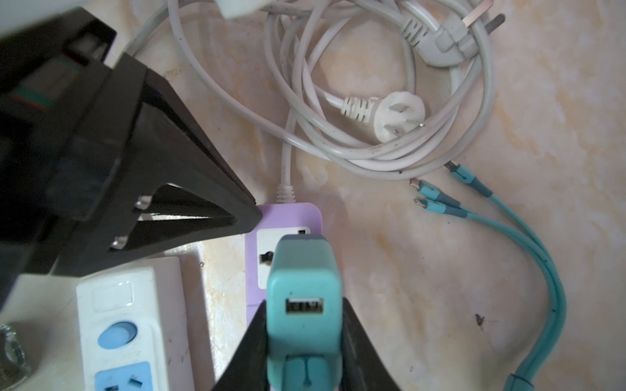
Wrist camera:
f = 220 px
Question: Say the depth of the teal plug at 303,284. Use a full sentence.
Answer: The teal plug at 303,284 appears at a camera distance of 7.2 centimeters.

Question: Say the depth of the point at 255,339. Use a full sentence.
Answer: The point at 255,339 appears at a camera distance of 7.1 centimeters.

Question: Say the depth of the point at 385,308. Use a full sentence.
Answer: The point at 385,308 appears at a camera distance of 16.0 centimeters.

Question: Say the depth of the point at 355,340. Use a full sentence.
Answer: The point at 355,340 appears at a camera distance of 6.9 centimeters.

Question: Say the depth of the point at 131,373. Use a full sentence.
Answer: The point at 131,373 appears at a camera distance of 13.0 centimeters.

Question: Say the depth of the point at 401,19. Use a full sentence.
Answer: The point at 401,19 appears at a camera distance of 16.0 centimeters.

